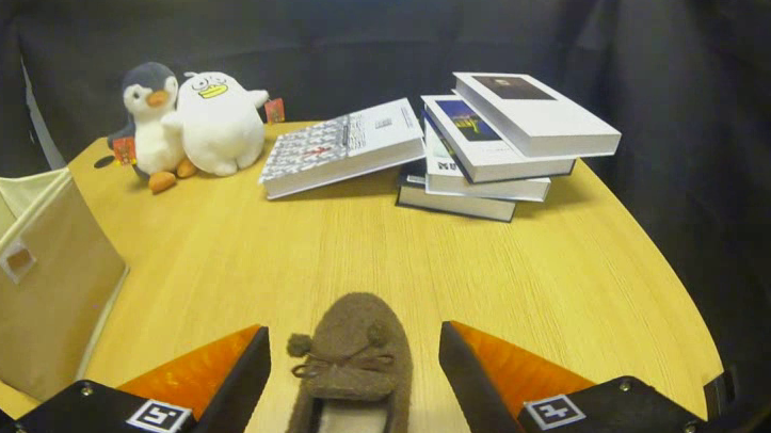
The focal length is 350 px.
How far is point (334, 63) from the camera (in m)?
0.765
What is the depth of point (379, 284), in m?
0.365
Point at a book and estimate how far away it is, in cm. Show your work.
Position in the image: (344, 147)
Endpoints: (262, 171), (420, 126)
Apparent size = √((420 − 262)² + (171 − 126)²) = 164 px
Physical size ≈ 23.8 cm
Depth = focal length × physical size / apparent size = 350 × 23.8 / 164 = 50.8 cm
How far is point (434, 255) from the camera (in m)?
0.394
